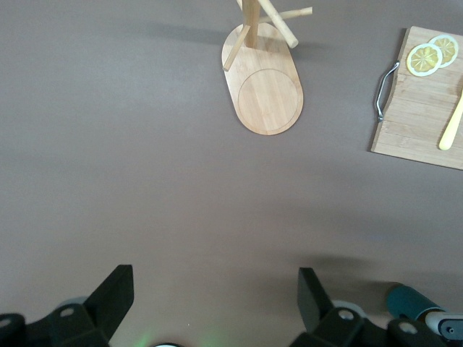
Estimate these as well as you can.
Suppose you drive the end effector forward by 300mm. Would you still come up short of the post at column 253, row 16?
no
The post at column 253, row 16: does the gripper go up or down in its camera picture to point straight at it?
Up from the camera's view.
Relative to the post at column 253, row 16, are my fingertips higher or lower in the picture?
The fingertips are lower in the picture.
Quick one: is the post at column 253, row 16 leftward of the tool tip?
no
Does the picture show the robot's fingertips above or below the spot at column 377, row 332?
In the picture, the robot's fingertips are above the spot at column 377, row 332.
